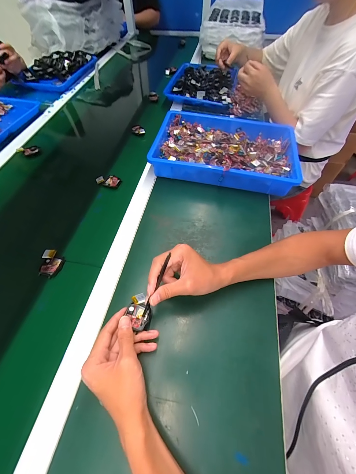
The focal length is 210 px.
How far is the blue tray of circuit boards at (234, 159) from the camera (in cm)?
59.3
